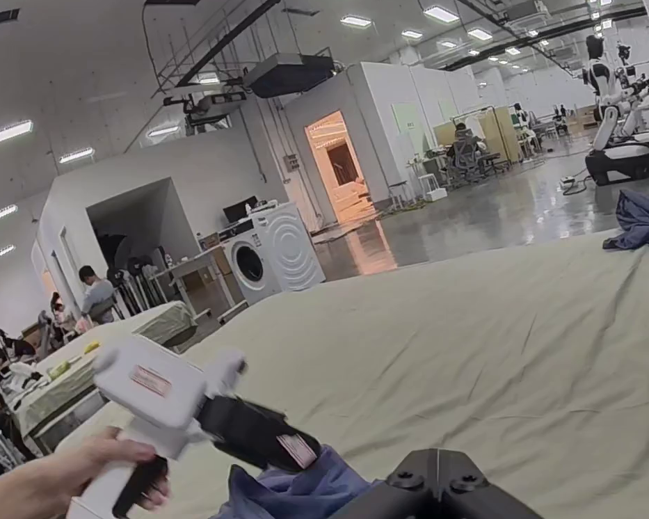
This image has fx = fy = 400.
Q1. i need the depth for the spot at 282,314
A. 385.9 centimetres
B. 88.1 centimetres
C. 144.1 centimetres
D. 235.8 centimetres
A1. C

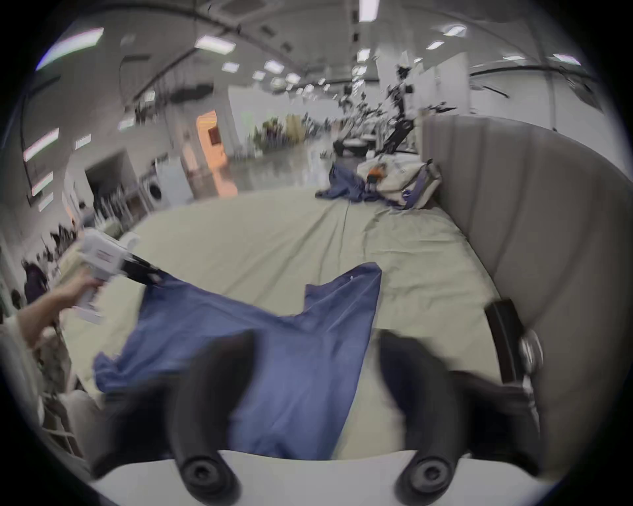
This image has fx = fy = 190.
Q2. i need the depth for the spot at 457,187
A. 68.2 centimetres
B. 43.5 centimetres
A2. B

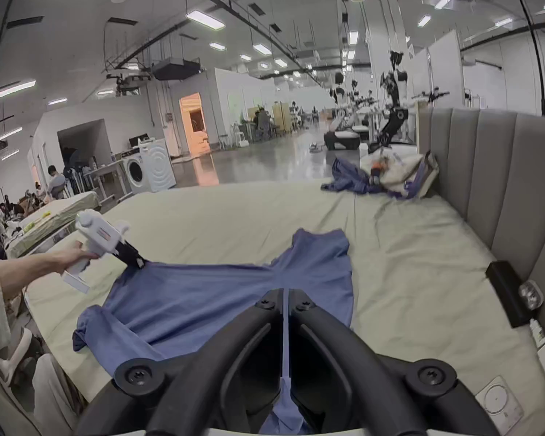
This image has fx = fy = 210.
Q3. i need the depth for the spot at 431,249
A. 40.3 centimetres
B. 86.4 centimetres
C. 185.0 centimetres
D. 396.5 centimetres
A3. A

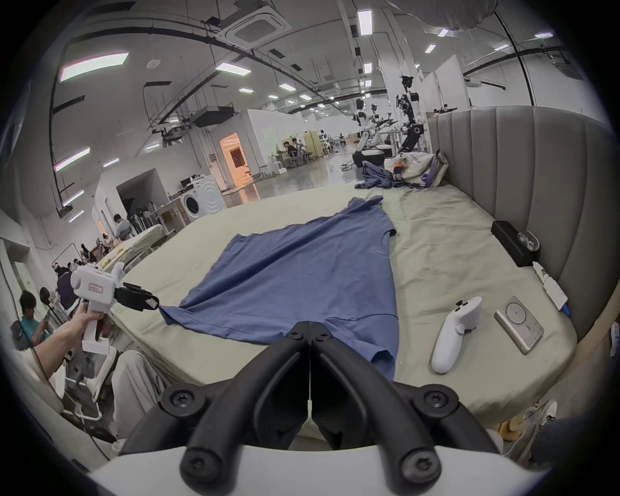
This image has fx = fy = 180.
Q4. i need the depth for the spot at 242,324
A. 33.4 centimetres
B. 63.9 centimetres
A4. A

